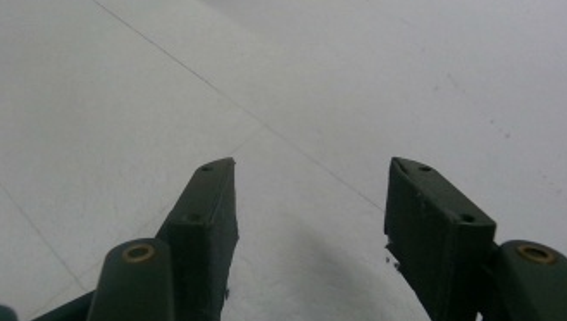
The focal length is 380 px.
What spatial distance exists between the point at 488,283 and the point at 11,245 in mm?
147

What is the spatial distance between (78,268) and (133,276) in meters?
0.081

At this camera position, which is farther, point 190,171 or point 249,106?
point 249,106

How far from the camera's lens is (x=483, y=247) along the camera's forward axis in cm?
7.1

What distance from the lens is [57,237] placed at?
0.131m

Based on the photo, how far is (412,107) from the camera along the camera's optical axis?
0.175 m

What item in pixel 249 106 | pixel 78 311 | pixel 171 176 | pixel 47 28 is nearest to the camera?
pixel 78 311

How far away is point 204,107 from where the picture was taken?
169 mm

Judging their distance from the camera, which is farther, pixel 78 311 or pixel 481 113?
pixel 481 113

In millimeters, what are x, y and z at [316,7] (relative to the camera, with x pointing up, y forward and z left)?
(87, 216, -19)

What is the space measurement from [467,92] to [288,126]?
9.1cm

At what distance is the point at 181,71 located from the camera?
0.181 metres

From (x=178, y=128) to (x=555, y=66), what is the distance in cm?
19.5

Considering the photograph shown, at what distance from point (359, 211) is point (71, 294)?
0.104 metres

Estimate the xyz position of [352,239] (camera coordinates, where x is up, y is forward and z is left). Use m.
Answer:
(-0.029, 0.137, -0.025)

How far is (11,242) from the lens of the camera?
129 millimetres

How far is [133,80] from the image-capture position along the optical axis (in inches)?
6.97

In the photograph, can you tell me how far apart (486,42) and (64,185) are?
0.718 ft

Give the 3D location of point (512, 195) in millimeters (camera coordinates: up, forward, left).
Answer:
(-14, 151, -92)

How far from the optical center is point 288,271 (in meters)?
0.129

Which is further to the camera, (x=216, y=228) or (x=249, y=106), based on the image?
(x=249, y=106)

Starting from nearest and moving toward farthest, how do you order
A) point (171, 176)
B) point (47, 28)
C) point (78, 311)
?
1. point (78, 311)
2. point (171, 176)
3. point (47, 28)

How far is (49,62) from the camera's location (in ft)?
0.592
